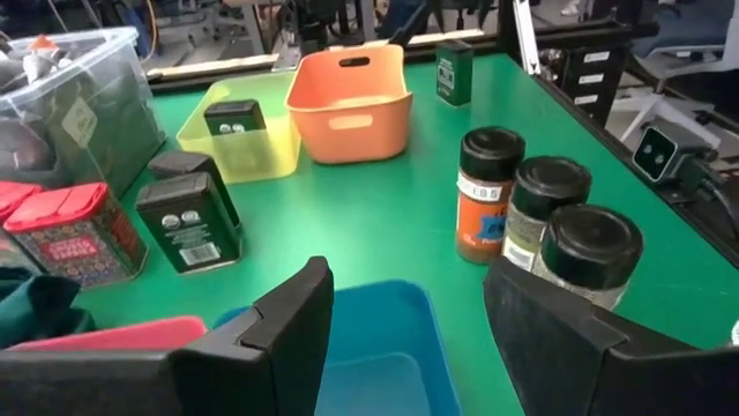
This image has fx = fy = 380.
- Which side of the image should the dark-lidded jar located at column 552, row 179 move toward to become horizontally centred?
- left
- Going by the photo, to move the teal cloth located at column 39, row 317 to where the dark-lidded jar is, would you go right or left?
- right
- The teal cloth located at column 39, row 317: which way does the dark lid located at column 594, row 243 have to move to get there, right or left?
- left
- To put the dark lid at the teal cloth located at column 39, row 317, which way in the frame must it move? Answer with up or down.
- down
